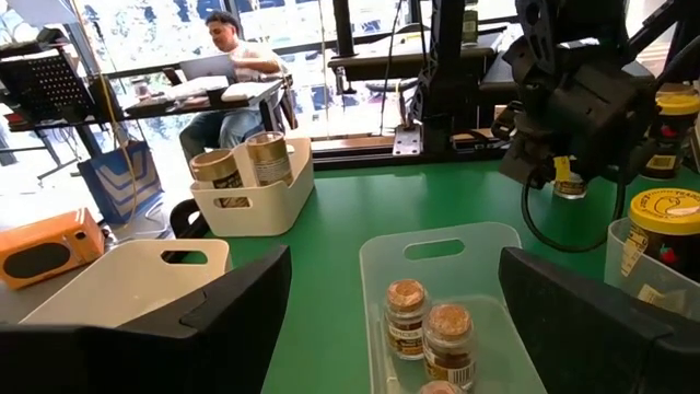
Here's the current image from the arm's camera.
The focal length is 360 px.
Operator: Should the camera pan left to bring the yellow label at pixel (638, 240) to the centre of the shot?
Robot: no
Operator: Which side of the lid at pixel (664, 208), right or left in the image, would need padding to protect it from a sideways knock against the round tan-lidded spice jar at pixel (407, 305)?
Robot: left
Operator: If you counted objects on each side of the photo's vertical midline, which side's count, right or left, would include the translucent tray at pixel (457, 277)?
Robot: right
Operator: Turn the picture upside down. Is the lid at pixel (664, 208) now to the right or left of the round tan-lidded spice jar at pixel (407, 305)?
Robot: left
